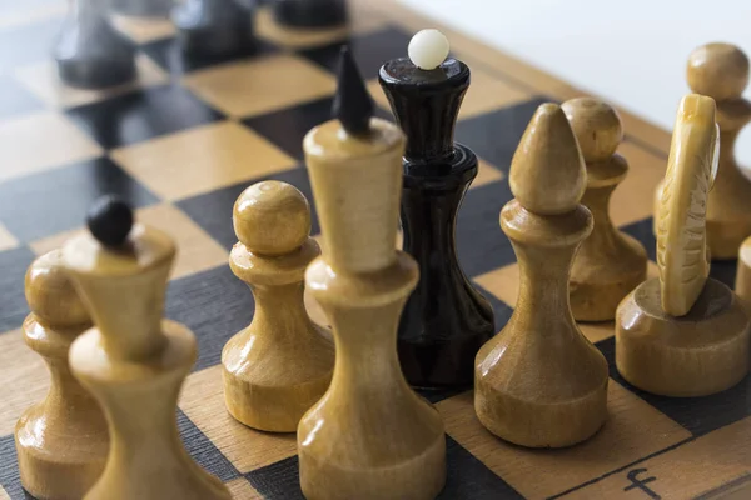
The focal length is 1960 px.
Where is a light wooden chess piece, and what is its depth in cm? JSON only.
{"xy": [542, 324], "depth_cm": 39.1}
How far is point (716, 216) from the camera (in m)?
0.460
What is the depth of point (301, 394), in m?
0.396
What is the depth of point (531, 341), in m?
0.392
